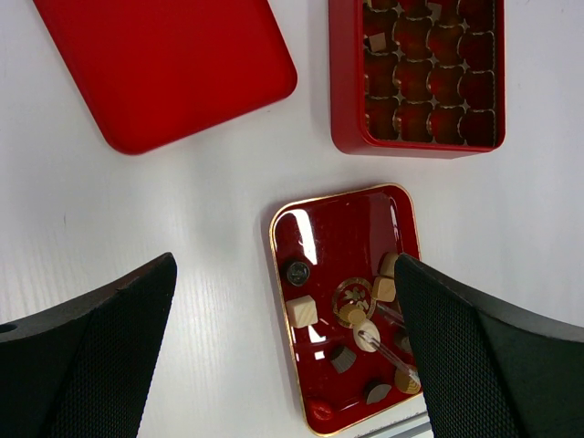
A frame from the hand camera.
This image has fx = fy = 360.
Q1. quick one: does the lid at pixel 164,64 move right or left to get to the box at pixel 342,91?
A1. Right

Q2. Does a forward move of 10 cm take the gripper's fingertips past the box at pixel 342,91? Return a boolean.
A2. False

